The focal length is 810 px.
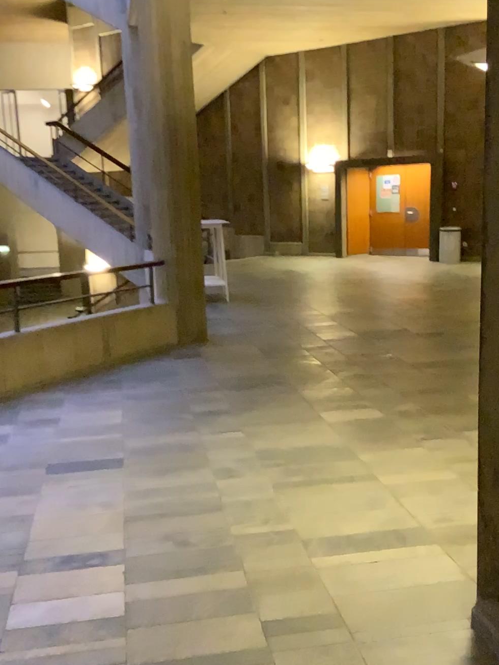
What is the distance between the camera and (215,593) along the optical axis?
10.7 ft

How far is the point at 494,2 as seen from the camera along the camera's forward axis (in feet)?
8.81

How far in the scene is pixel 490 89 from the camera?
8.86ft

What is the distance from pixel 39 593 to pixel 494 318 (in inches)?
83.0

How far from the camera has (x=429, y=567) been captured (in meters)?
3.41

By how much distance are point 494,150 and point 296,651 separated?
187 centimetres

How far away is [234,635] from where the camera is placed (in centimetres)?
295

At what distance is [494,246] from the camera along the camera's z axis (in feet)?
9.32

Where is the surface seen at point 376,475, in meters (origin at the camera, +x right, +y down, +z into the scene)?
(0.71, 0.80, 4.51)

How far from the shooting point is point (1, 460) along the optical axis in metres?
5.03

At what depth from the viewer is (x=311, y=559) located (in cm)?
354

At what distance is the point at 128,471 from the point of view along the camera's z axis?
4.75 meters

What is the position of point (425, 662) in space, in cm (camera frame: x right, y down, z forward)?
(60, 112, 273)

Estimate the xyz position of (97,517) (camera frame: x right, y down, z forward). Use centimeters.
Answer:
(-76, 93, 408)
